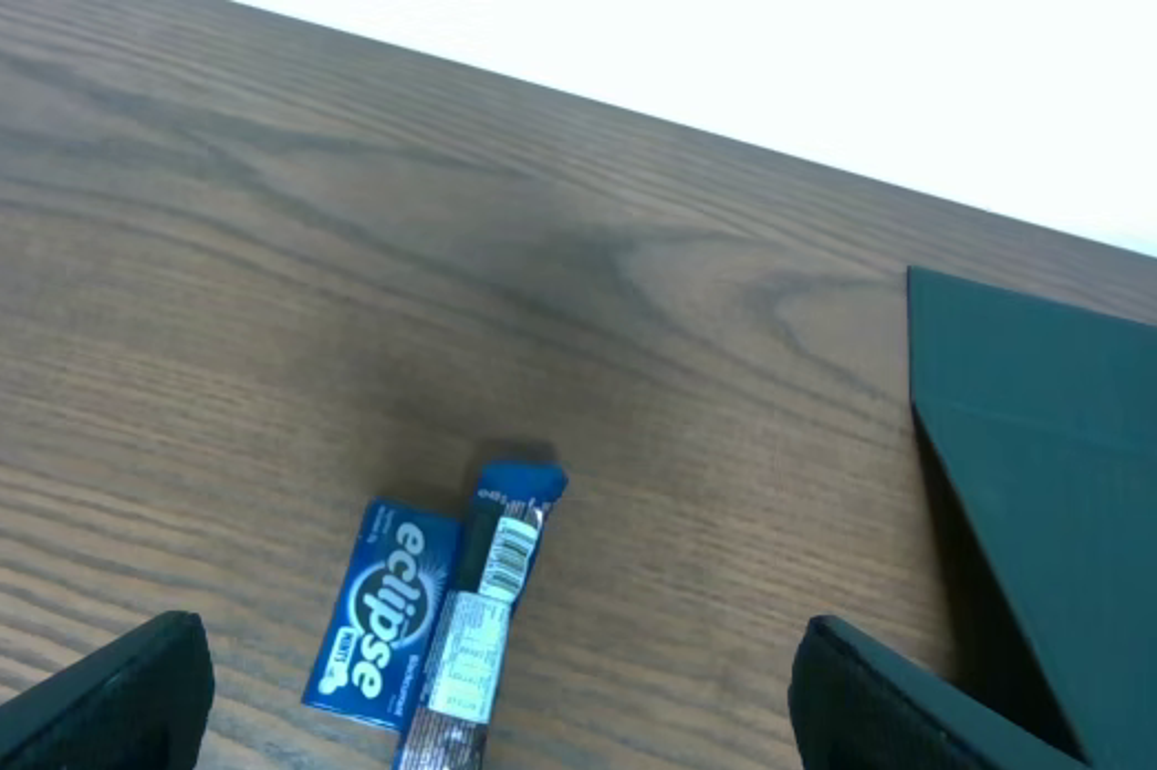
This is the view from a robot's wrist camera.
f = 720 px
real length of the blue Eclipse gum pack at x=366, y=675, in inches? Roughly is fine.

About 3 inches, I think.

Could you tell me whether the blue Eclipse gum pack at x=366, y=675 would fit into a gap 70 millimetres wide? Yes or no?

yes

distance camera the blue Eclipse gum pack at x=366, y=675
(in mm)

Maybe 249 millimetres.

